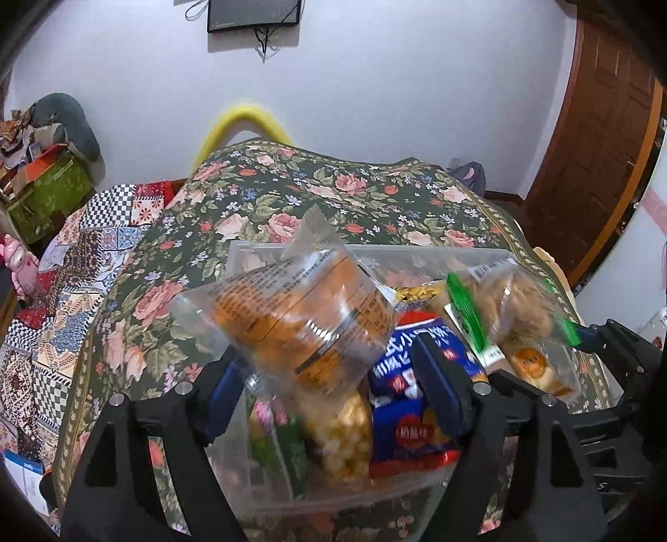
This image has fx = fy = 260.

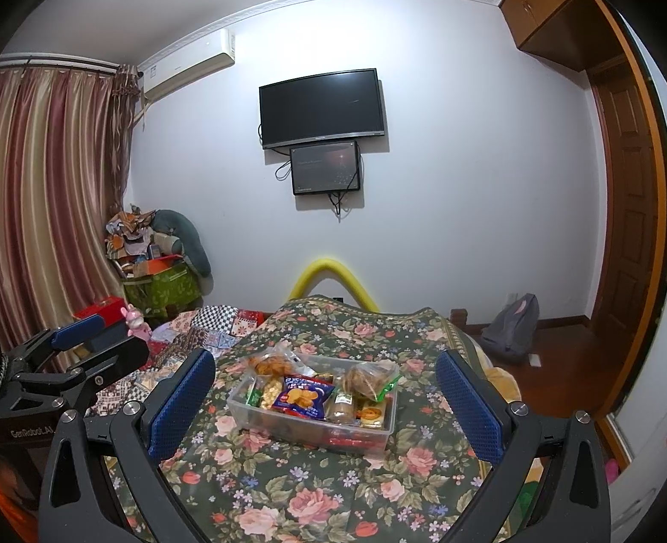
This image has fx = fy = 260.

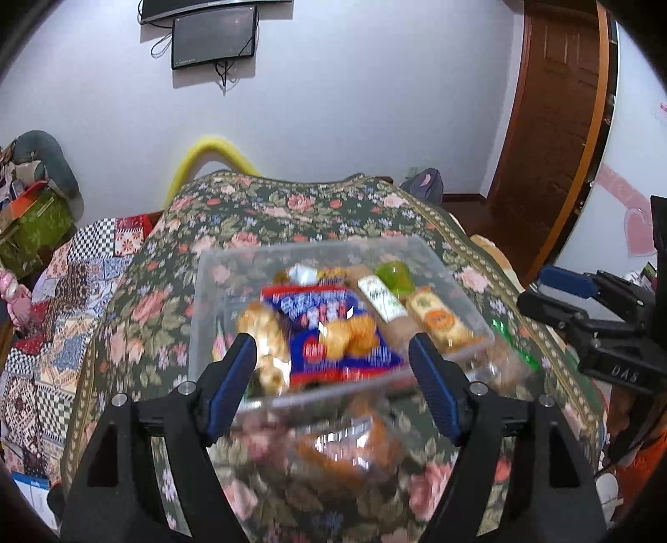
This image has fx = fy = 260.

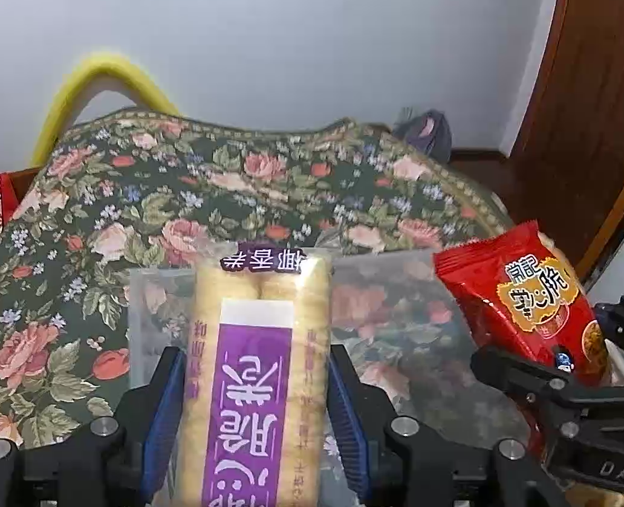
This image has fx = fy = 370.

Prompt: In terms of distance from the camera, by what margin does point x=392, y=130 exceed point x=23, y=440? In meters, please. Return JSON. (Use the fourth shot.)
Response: {"result_m": 1.489}

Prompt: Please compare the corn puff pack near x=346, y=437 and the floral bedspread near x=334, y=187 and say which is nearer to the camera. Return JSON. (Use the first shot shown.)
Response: {"result": "corn puff pack"}

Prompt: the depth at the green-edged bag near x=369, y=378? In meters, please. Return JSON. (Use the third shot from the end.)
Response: {"result_m": 0.369}

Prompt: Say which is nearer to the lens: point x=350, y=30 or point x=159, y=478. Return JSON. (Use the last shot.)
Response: {"result": "point x=159, y=478"}

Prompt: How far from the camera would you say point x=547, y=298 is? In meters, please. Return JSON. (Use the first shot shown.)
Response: {"result_m": 0.132}

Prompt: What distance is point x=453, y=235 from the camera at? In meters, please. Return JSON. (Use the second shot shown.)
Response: {"result_m": 1.444}

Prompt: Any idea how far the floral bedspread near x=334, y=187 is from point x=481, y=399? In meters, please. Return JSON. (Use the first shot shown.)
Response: {"result_m": 0.417}

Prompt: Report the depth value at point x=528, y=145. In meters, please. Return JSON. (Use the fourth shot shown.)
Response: {"result_m": 1.814}

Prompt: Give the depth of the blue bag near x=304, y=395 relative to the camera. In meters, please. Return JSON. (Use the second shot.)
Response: {"result_m": 0.346}

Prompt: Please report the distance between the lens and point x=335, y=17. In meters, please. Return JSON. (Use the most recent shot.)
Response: {"result_m": 1.176}

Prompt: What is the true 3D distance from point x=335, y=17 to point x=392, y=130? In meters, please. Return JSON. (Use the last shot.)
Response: {"result_m": 0.615}

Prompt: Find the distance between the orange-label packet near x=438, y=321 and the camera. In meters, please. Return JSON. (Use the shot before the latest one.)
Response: {"result_m": 0.224}

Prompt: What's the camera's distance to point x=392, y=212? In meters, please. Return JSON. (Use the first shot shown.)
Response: {"result_m": 0.392}

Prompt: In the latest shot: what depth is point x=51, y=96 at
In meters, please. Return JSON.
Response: {"result_m": 0.932}

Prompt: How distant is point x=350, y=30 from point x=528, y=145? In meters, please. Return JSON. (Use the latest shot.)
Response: {"result_m": 1.257}

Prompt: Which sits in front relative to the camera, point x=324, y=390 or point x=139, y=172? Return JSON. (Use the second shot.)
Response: {"result": "point x=324, y=390"}

